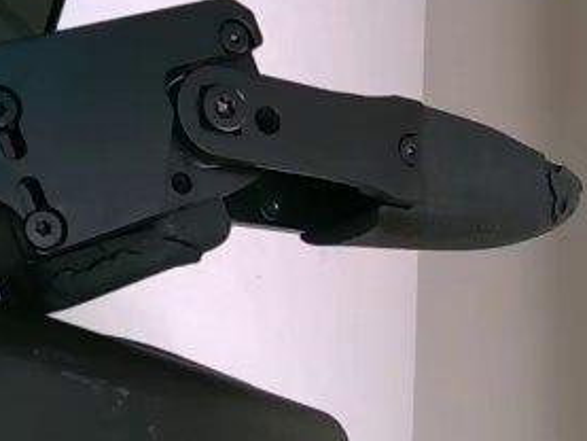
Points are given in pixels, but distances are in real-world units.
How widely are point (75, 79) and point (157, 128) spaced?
0.010 metres

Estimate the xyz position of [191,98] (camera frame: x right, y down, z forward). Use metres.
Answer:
(-0.011, -0.013, 0.090)

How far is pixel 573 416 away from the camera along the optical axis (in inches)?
25.70

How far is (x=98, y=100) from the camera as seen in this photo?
0.085 meters

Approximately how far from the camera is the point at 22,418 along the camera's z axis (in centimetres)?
6.3

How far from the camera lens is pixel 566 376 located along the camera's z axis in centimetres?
66.5

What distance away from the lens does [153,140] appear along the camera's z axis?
8.8cm

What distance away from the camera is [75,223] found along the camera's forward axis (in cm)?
8.2

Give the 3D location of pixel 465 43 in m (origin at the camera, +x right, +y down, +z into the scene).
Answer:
(0.169, -0.174, 0.820)

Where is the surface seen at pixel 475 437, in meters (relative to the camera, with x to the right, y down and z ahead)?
(0.146, 0.174, 0.672)

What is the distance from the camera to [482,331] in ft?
2.292

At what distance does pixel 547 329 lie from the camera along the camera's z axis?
68.3 cm

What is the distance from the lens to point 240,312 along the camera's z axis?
16.17 inches
